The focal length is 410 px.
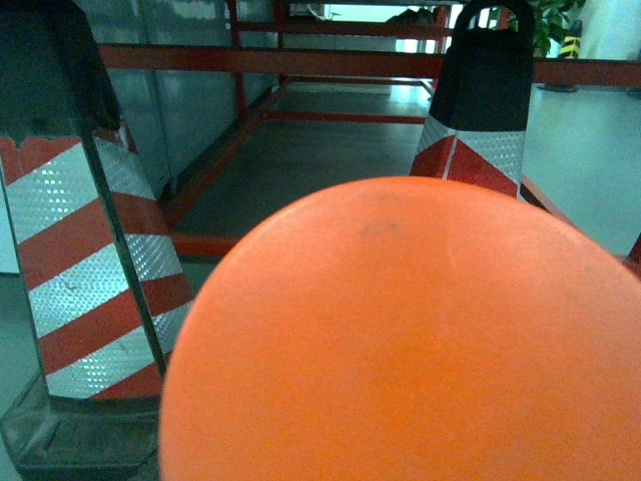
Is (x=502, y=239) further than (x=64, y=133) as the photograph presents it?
No

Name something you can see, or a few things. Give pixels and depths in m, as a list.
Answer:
- capacitor (401, 331): 0.065 m

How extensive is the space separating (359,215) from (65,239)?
55.1cm

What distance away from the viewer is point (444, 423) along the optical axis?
0.06 meters

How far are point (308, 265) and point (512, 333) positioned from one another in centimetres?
3.5

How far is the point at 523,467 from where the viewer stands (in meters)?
0.06

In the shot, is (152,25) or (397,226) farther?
(152,25)

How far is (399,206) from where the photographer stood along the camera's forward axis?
7.6 cm

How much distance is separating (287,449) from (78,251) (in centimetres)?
56.0

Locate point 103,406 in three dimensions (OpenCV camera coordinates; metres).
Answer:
(-0.348, 0.246, 0.623)

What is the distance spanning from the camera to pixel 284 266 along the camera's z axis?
2.78 inches

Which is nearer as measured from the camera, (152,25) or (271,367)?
(271,367)

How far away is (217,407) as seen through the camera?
60 mm

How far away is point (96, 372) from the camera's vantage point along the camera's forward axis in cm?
59.7

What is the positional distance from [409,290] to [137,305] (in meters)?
0.57

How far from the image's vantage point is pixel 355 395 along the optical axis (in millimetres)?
60

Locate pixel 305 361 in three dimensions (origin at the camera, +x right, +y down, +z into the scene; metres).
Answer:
(-0.003, 0.017, 0.062)

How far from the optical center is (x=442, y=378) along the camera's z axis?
6.2cm
